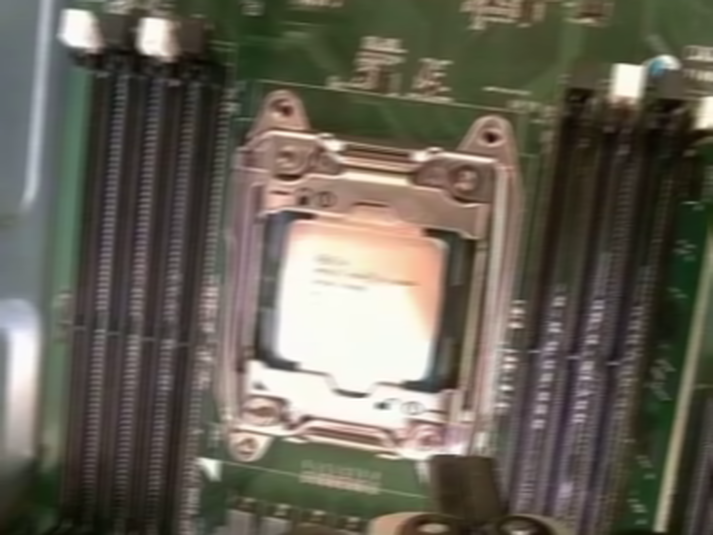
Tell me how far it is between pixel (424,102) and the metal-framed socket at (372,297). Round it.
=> approx. 2 inches
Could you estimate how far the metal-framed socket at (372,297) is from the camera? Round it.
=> approx. 7 inches
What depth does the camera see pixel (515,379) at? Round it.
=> approx. 7 inches
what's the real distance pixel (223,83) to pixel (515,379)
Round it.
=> approx. 4 inches
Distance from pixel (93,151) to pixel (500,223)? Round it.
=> approx. 4 inches
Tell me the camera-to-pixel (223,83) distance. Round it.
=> approx. 7 inches
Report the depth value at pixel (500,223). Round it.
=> approx. 7 inches
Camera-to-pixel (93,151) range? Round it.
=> approx. 8 inches
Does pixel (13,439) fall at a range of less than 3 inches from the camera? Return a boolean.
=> false
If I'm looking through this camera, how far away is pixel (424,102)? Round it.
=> approx. 7 inches
